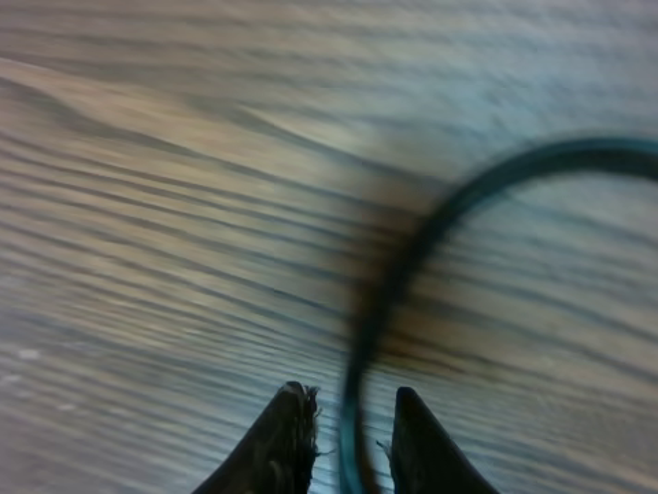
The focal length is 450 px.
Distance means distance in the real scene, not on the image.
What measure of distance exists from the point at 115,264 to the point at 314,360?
0.064 m

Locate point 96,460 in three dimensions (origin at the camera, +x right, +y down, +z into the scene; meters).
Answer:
(-0.070, 0.065, 0.139)

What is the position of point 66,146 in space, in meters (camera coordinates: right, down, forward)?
(-0.076, -0.029, 0.134)

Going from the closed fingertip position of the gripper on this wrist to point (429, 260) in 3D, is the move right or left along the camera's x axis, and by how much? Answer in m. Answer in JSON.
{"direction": "right", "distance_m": 0.020}

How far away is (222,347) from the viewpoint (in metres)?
0.128

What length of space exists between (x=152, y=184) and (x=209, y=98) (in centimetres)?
2.9

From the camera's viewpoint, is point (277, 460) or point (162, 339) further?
point (162, 339)

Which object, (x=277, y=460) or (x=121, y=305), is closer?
(x=277, y=460)

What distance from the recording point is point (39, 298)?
13.9cm

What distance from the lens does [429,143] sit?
0.369 feet

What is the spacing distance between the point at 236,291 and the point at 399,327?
46 millimetres

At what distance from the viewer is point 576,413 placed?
11.0cm

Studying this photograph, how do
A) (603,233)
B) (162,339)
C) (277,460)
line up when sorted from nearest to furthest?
(277,460), (603,233), (162,339)

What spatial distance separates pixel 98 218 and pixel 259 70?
64 millimetres

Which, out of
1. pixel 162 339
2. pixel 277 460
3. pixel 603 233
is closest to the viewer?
pixel 277 460

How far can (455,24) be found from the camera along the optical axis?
10.9 cm

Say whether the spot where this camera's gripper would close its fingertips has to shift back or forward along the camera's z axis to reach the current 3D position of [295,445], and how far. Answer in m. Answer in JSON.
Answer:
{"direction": "back", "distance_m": 0.028}

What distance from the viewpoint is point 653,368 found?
0.105 m

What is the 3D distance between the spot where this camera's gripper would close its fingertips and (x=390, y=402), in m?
0.028

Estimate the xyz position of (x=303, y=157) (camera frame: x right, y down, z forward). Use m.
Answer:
(-0.007, -0.024, 0.120)

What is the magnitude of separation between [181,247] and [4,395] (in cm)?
7.6

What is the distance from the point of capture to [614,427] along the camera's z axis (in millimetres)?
108

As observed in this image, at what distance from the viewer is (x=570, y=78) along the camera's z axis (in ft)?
0.344

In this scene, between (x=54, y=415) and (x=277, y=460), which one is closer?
(x=277, y=460)

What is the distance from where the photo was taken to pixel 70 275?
5.37 inches

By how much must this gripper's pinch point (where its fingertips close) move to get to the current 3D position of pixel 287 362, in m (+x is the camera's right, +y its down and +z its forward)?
(-0.017, -0.002, 0.030)
